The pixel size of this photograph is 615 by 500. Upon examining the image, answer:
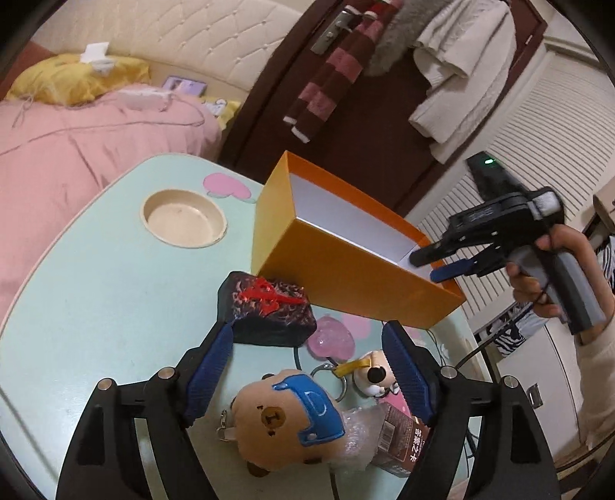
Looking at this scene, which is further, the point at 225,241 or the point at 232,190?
the point at 232,190

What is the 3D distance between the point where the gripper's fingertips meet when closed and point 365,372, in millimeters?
57

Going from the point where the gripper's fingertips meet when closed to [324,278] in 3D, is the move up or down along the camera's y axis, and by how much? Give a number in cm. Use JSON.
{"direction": "up", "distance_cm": 2.2}

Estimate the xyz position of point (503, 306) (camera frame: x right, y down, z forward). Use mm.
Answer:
(563, 131, 493)

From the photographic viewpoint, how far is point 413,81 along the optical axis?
0.579 metres

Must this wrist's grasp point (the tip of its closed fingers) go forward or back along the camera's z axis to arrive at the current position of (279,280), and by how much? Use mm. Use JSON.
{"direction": "forward", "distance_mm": 23}

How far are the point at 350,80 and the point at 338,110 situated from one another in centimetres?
14.3

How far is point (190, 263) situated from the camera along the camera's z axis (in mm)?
153

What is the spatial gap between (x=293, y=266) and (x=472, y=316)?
0.690 meters

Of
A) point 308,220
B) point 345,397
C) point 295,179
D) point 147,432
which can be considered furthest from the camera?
point 308,220

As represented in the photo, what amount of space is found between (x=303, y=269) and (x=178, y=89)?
81.0cm

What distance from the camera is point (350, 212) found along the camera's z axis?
0.272m

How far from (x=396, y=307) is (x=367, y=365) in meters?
0.089

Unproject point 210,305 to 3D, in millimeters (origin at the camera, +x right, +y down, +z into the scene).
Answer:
(-62, 28, 141)

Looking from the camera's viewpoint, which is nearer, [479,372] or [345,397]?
[345,397]

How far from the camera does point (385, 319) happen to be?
229 millimetres

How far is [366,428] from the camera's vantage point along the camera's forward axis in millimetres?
101

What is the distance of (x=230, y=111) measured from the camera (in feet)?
2.052

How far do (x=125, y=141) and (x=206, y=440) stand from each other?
462mm

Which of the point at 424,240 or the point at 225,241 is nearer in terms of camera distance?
the point at 225,241

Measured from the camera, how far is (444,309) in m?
0.240

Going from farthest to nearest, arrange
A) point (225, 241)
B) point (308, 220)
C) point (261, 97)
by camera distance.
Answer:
point (261, 97) → point (308, 220) → point (225, 241)

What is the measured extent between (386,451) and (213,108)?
816 mm

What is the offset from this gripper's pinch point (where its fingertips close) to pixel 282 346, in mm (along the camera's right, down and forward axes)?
(-16, 22, 18)

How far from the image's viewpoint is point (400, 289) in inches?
7.70

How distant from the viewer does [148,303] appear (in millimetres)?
115

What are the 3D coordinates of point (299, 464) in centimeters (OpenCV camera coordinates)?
(-0.3, 8.8, 7.4)
